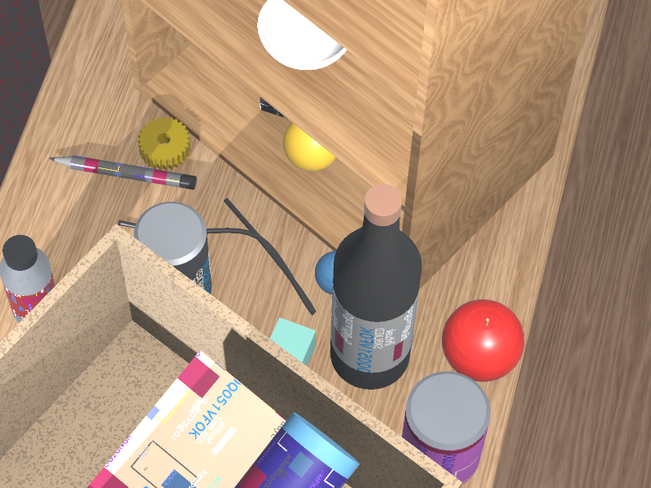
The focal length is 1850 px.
Which has more distance from the camera: pixel (72, 63) or the can at (448, 421)?
Pixel (72, 63).
distance from pixel (127, 84) to the bottle at (24, 275)?
0.29 m.
So how far away from us is pixel (203, 241) in this picture?
1.67 m.
